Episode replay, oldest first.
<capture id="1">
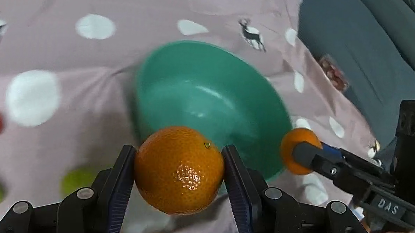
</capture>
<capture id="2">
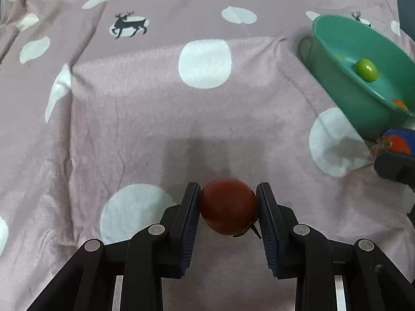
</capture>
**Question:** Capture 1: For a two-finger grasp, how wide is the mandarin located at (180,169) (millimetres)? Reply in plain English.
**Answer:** Something like 42 mm.

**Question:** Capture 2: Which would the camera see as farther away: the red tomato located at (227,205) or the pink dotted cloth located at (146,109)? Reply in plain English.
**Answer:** The pink dotted cloth is further.

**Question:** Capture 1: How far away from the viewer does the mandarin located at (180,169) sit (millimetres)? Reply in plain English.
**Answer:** Estimated at 92 mm.

